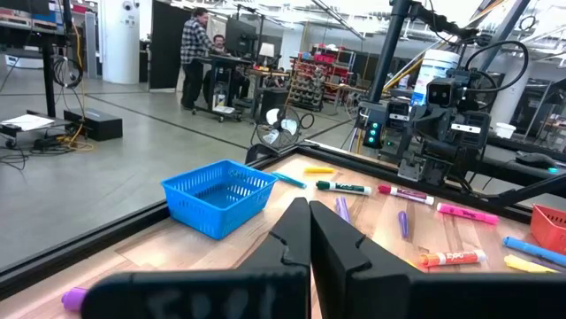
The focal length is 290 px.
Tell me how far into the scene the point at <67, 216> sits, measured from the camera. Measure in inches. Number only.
53.7
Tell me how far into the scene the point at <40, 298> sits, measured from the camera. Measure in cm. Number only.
22.6
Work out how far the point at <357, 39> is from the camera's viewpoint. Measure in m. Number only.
3.632
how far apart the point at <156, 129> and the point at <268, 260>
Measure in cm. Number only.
272.3
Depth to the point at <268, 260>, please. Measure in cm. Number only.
6.1
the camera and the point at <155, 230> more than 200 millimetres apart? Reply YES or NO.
YES
